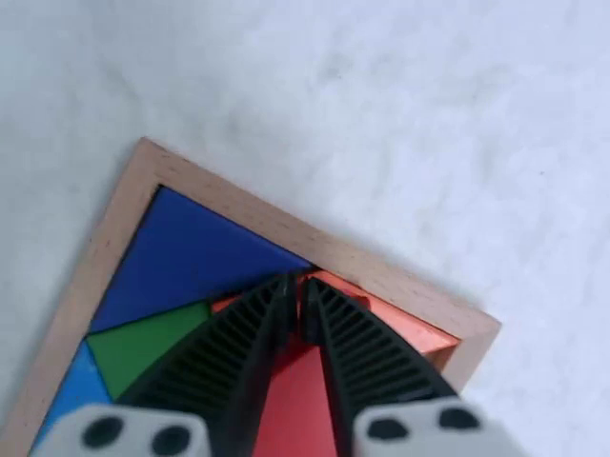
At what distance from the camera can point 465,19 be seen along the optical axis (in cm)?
12.6

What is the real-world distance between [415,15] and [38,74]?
0.107 meters

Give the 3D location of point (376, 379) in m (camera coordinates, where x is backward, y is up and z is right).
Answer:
(-0.087, -0.031, 0.013)

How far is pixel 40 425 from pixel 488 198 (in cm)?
15.5

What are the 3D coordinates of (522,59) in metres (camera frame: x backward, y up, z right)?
(-0.129, 0.051, 0.063)

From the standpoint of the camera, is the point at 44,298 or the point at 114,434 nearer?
the point at 114,434

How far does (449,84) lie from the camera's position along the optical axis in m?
0.129

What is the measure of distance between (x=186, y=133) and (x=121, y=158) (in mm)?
20

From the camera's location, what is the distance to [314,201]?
5.17 inches

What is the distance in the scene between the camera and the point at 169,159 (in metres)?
0.119

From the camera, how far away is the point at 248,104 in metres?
0.125

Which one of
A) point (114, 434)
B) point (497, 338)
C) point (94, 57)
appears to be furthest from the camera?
point (497, 338)

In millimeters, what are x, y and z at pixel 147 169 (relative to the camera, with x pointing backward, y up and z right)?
(-119, 16, -46)

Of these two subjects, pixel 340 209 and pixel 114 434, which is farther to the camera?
pixel 340 209

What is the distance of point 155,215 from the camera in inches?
4.74

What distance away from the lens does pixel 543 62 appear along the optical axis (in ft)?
0.426

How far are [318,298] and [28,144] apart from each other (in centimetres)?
9.2

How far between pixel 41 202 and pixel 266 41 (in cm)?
7.9

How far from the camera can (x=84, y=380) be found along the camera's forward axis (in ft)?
0.421

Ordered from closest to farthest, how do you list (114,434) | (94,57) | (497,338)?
(114,434) → (94,57) → (497,338)

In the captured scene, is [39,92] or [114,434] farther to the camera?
[39,92]

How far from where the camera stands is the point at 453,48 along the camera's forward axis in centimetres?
12.7

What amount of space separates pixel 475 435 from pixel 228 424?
0.043 meters
